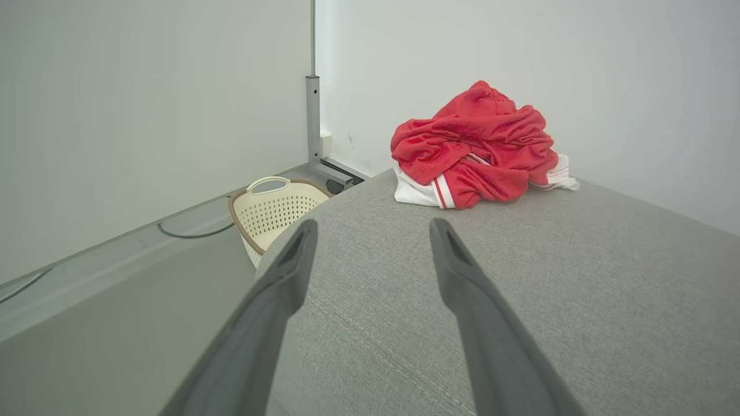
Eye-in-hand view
Question: the garment at (474,152), width
Answer: 0.138 meters.

Question: The garment at (474,152) is how far from the camera?
Answer: 0.362 meters.

